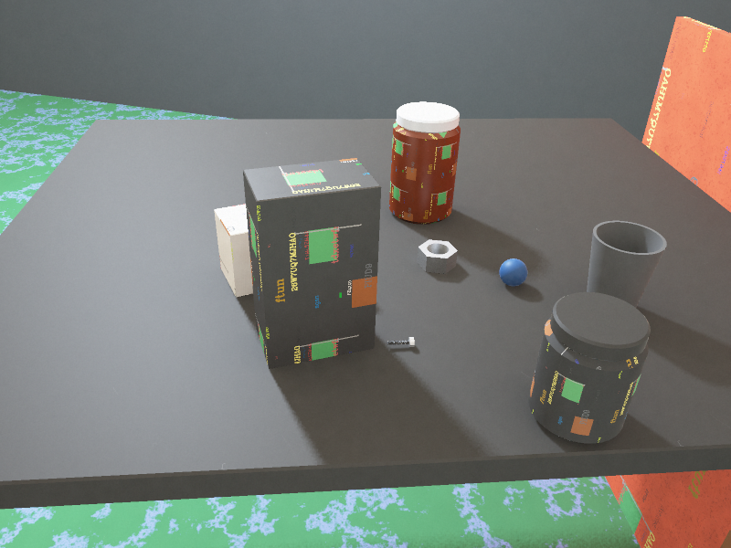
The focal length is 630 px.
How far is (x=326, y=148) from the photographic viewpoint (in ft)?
3.318

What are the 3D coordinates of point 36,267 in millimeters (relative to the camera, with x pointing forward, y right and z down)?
(690, -362, -8)

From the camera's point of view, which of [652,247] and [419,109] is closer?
[652,247]

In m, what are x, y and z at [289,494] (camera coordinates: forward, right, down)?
(1.352, -0.164, 0.476)

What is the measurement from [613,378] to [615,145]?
2.344 feet

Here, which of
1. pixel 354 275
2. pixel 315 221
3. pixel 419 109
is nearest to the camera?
pixel 315 221

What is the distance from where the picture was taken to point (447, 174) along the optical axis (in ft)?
2.512

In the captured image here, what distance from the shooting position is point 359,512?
4.324 ft

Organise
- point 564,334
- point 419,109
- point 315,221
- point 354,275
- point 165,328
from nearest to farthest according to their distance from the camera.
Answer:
point 564,334 < point 315,221 < point 354,275 < point 165,328 < point 419,109

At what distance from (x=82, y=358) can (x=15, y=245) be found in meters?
0.249

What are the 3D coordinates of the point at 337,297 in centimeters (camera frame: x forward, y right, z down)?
(54.1, -2.4, 2.0)

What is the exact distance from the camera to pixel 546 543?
4.160ft

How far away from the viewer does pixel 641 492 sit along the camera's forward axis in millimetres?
1257

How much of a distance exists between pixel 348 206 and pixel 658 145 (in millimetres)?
892

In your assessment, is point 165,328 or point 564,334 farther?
point 165,328

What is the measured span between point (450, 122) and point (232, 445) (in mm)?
446

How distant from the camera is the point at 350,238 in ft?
1.685

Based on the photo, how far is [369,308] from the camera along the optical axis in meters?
0.559

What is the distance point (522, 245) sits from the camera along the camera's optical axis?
760 mm

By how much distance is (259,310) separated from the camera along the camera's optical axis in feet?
1.842

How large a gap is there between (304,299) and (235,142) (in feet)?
1.875

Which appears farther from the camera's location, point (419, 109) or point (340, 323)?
point (419, 109)

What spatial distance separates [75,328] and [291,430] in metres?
0.253
